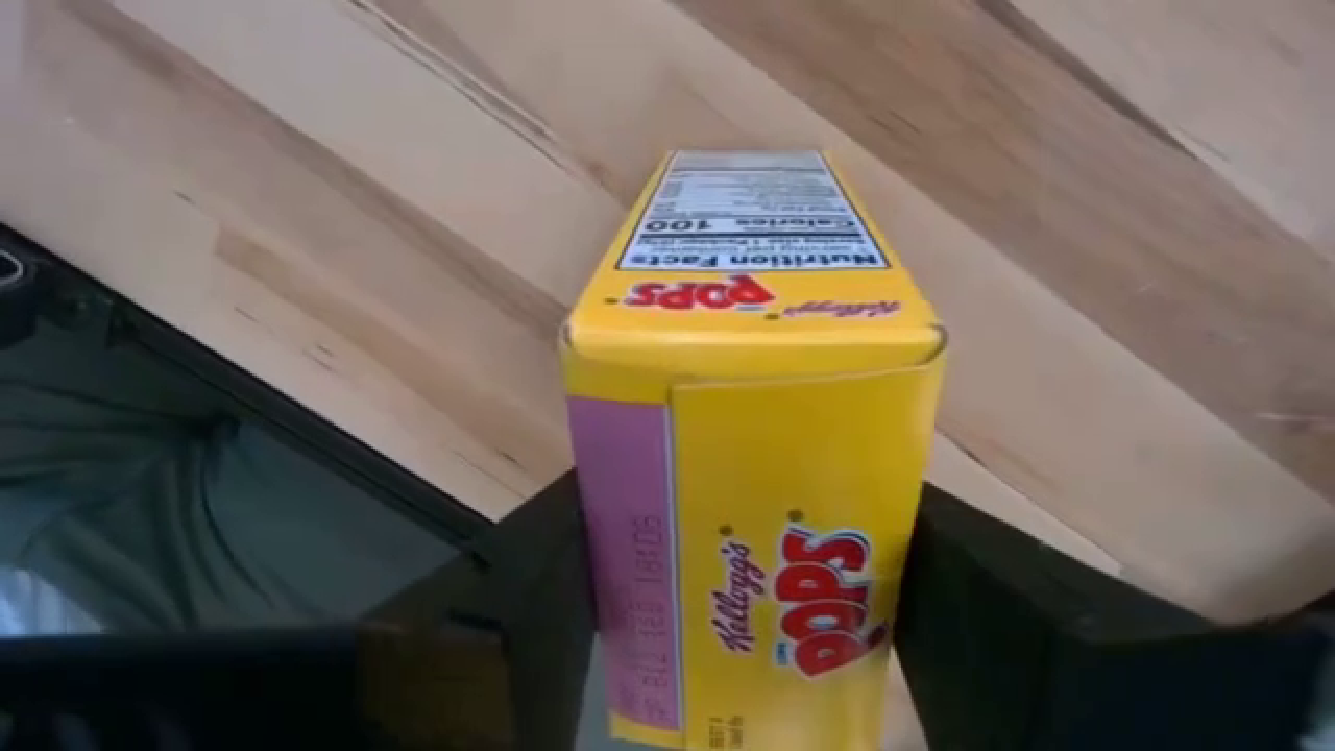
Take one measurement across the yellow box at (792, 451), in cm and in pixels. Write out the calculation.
Physical size ≈ 4.2 cm
Edge pixels: (576, 451), (927, 451)
Size in the image = 927 - 576 = 351 px
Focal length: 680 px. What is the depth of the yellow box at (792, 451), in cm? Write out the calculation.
Depth = focal length * physical size / size in the image = 680 * 4.2 / 351 = 8.1 cm
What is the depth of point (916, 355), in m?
0.074
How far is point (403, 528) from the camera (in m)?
0.284
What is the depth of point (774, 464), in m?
0.080
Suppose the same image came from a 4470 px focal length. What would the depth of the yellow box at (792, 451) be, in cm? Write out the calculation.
Depth = focal length * physical size / size in the image = 4470 * 4.2 / 351 = 53.5 cm
